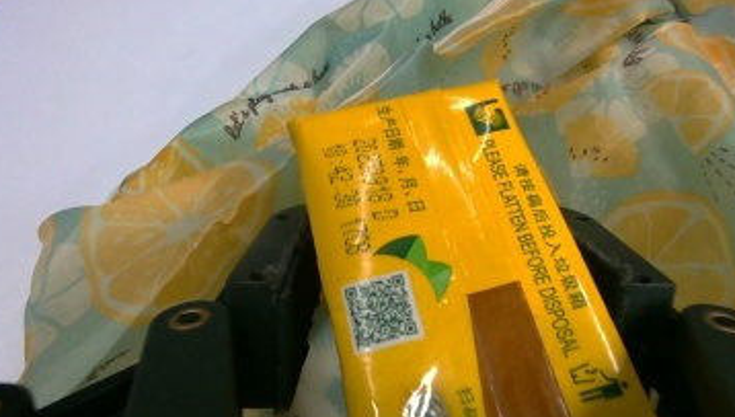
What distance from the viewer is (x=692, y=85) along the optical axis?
13.0 cm

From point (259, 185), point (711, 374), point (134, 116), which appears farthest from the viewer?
point (134, 116)

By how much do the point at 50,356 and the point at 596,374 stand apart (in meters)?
0.11

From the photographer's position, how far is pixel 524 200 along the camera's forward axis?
0.197 feet

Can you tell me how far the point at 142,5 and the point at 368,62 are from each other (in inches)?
6.78

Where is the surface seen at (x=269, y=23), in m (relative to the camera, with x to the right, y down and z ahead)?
(-0.051, -0.098, 0.238)

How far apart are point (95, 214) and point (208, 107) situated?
109 millimetres

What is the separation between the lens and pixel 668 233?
0.409 ft

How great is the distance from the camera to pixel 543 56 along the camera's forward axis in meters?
0.17

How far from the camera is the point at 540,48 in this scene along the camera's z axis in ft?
0.56

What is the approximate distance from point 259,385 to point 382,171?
40 millimetres

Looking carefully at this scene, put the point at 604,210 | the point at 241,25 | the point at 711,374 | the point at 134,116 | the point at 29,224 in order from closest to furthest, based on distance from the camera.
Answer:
the point at 711,374 < the point at 604,210 < the point at 29,224 < the point at 134,116 < the point at 241,25

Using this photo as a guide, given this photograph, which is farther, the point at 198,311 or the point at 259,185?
the point at 259,185

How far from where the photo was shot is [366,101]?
0.13 metres

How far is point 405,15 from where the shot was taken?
154 mm

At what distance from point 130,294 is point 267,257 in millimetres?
52

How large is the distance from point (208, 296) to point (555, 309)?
0.09 meters

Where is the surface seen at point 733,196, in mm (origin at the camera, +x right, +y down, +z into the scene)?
(94, -3, 109)

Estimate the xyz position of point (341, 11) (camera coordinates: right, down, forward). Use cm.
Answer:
(-0.9, -7.1, 16.2)

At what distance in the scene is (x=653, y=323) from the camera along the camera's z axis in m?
0.07

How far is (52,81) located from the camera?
0.23 m

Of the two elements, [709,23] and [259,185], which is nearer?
[259,185]

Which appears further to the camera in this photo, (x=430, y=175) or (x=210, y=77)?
(x=210, y=77)
